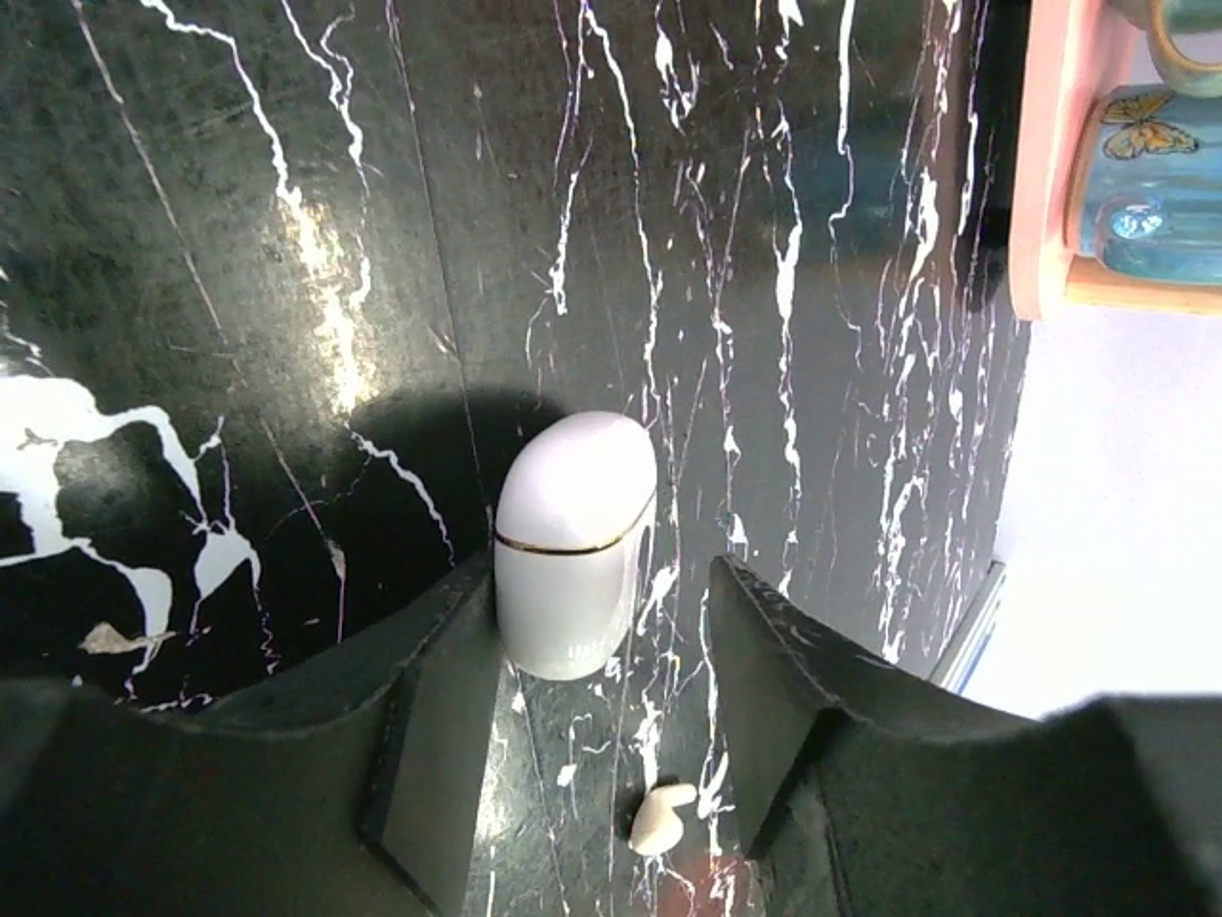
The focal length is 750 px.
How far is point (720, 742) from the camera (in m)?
0.27
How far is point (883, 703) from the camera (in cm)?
7.2
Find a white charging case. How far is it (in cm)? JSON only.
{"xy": [579, 497], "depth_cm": 12.2}
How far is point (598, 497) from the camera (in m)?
0.12
